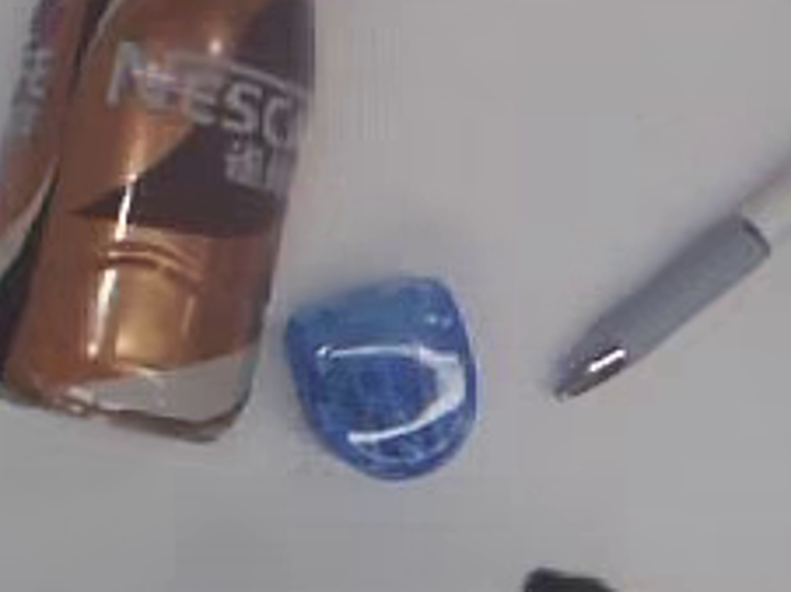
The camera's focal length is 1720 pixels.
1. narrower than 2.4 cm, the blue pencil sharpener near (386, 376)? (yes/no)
No.
